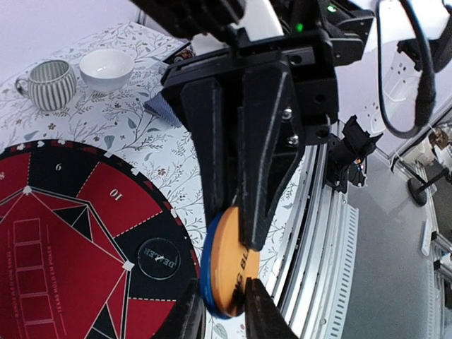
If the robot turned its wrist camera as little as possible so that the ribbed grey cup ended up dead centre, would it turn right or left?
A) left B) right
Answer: A
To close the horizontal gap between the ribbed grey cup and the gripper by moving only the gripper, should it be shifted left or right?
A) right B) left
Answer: B
